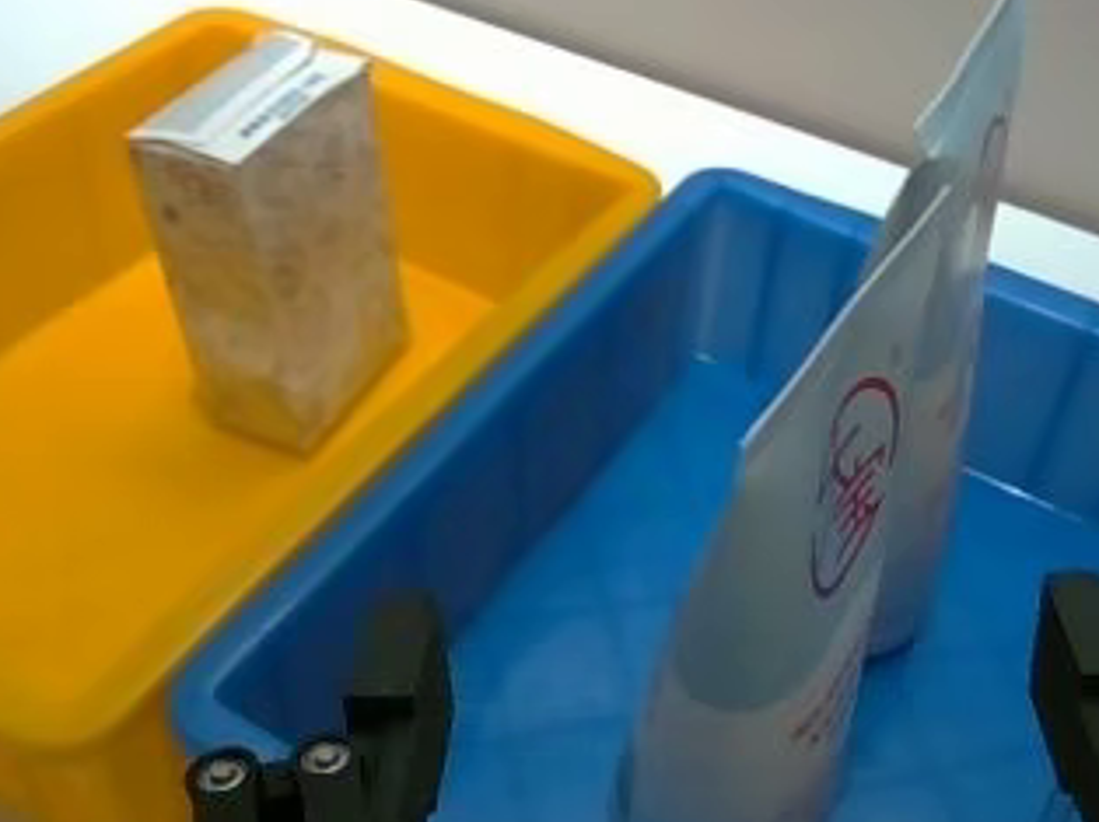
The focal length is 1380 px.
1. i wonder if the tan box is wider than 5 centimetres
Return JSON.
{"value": true}
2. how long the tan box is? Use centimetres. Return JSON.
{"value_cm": 10.9}
